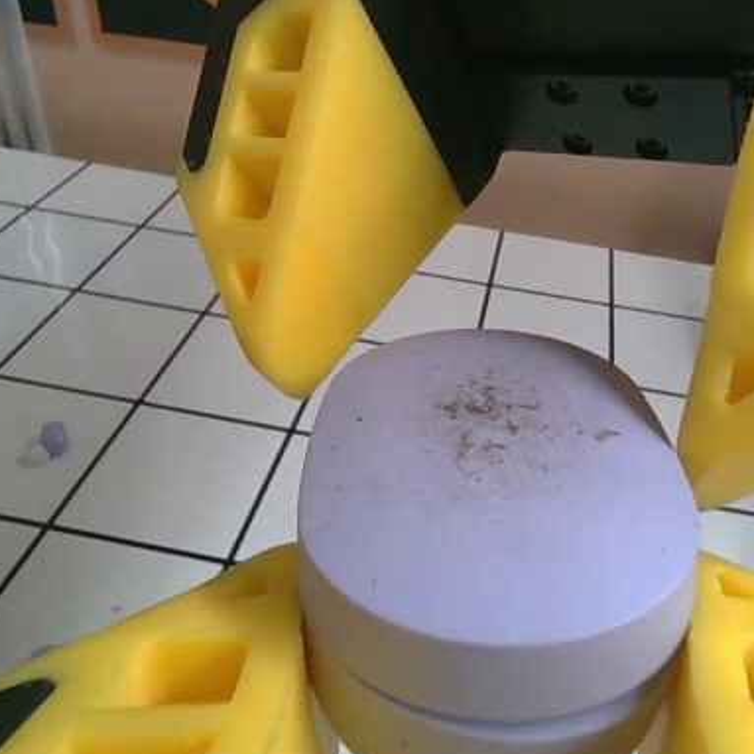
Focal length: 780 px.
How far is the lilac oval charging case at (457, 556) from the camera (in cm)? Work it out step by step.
Actual span ~ 3.6 cm
Opposite edges: (300, 558), (698, 554)
Span in pixels = sqrt((698 - 300)**2 + (558 - 554)**2) = 398 px
Distance = focal length * actual span / span in pixels = 780 * 3.6 / 398 = 7.1 cm
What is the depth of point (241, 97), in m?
0.12
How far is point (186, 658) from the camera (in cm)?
7.3
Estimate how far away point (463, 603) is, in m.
0.07
